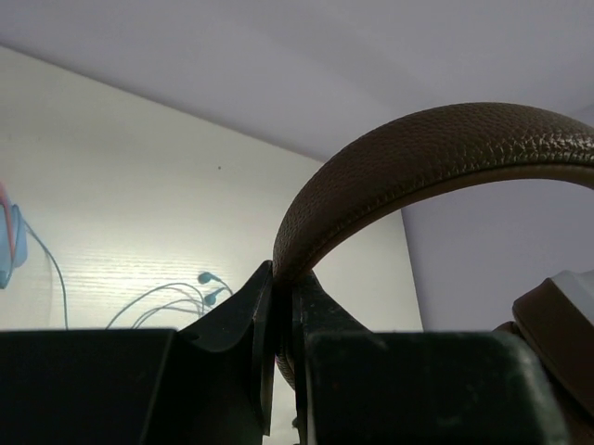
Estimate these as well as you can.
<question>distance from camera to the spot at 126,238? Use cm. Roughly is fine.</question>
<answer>Around 51 cm.</answer>
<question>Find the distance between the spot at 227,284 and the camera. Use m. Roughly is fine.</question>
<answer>About 0.60 m.</answer>
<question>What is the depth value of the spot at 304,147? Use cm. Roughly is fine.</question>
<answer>Roughly 82 cm from the viewpoint.</answer>
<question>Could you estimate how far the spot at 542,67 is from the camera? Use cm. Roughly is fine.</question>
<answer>The camera is 63 cm from the spot at 542,67.</answer>
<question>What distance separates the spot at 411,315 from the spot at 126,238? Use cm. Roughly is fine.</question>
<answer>It comes to 72 cm.</answer>
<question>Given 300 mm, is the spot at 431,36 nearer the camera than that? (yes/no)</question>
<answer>No.</answer>
